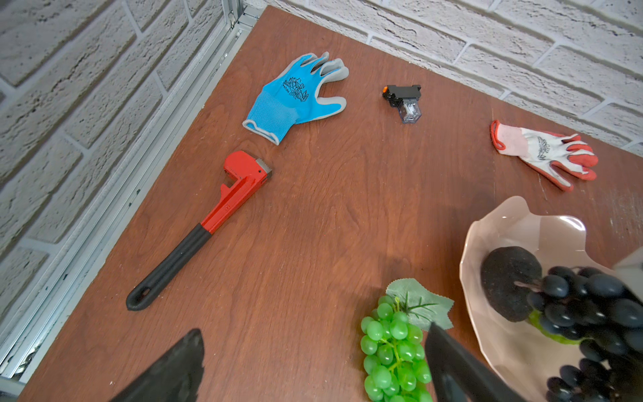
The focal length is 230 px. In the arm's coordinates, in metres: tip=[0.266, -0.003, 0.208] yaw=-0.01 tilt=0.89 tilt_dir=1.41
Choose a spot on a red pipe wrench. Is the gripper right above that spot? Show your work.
Red pipe wrench: at (215, 219)
Where the gripper would land: (288, 317)
Offset right in the picture ≈ -0.099 m
Offset up in the picture ≈ 0.109 m
Picture right, in the arm's axes = (cos(yaw), sin(yaw)) = (cos(-0.01), sin(-0.01)) = (1.000, -0.010)
Picture up, in the arm's axes = (-sin(yaw), cos(yaw)) = (0.010, 1.000)
Move = offset right × picture right + offset up × picture up = -0.099 × (1.000, -0.010) + 0.109 × (0.010, 1.000) = (-0.098, 0.110) m
New position = tip + move = (0.266, -0.003) + (-0.098, 0.110) = (0.168, 0.107) m
Length of the move = √((-0.098)² + 0.110²) = 0.147 m
Lined up (within 0.02 m)? 0.147 ≥ 0.02, so no
